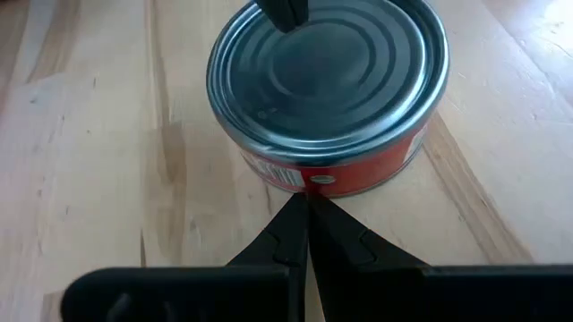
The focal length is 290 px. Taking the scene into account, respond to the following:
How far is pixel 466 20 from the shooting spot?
12.4cm

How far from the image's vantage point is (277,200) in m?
0.108

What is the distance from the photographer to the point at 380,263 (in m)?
0.059

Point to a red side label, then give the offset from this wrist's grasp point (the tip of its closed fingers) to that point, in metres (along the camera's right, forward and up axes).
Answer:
[359,170], offset (0.011, -0.023, 0.015)

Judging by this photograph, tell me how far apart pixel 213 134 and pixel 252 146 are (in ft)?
0.147

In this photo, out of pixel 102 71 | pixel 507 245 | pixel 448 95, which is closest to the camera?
pixel 507 245

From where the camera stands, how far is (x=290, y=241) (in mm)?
69

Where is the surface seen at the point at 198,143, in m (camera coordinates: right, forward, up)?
(-0.036, 0.123, 0.007)

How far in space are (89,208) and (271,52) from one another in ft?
0.317

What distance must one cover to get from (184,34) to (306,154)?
0.111m

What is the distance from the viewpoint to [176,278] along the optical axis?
35 millimetres

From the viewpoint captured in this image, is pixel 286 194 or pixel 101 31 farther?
pixel 101 31

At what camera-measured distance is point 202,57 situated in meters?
0.142

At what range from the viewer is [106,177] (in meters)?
0.124

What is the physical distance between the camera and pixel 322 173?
0.085 metres

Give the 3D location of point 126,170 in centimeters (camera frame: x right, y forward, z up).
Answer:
(-6.7, 12.3, -0.5)

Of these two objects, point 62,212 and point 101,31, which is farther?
point 101,31
